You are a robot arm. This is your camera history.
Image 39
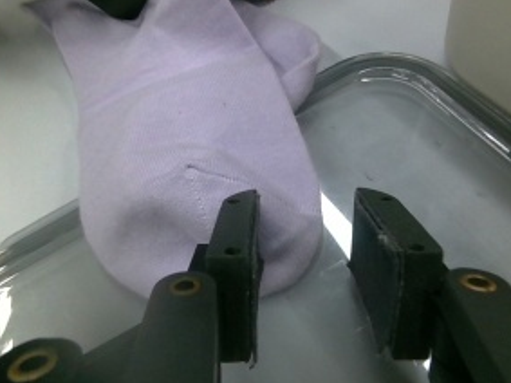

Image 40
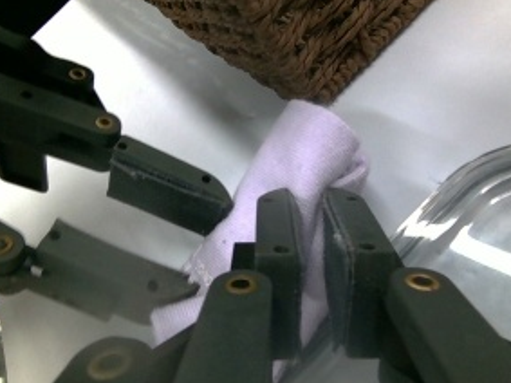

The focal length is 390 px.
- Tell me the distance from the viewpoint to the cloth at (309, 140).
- approx. 9.8 centimeters
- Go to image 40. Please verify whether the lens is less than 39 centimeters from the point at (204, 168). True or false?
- true
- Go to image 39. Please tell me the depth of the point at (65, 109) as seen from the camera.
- approx. 17.7 centimeters
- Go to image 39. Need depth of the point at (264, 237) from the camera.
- approx. 9.5 centimeters
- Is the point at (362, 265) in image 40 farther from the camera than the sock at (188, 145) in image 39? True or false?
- false
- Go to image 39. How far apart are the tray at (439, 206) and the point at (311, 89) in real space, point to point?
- approx. 6.4 centimeters
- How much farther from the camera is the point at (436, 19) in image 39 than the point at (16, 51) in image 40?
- 3.4 centimeters
